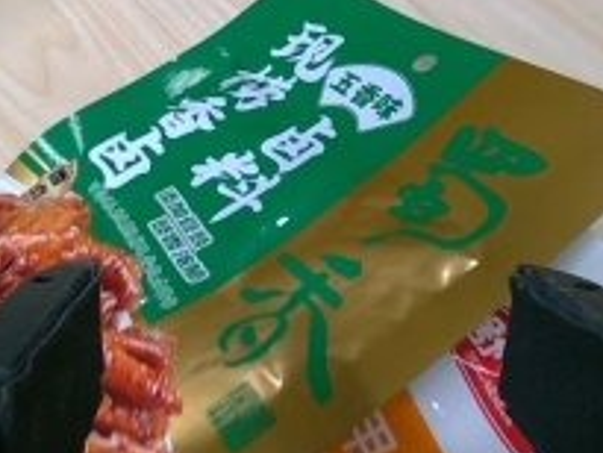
Are the camera and the spot at 154,89 less than 300 millimeters apart? (Y/N)
Y
Distance of the spice pouch seen at 280,195 from the lens? Give it in millimeters. Reply in plain English.
From where the picture was taken, the spice pouch seen at 280,195 is about 199 millimeters away.
Where along the depth axis is the spot at 54,19, counting from the camera? Give it in millimeters. Reply in plain English.
The spot at 54,19 lies at roughly 261 millimeters from the camera.
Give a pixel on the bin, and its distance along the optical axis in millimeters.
No bin in view, so I can't say.
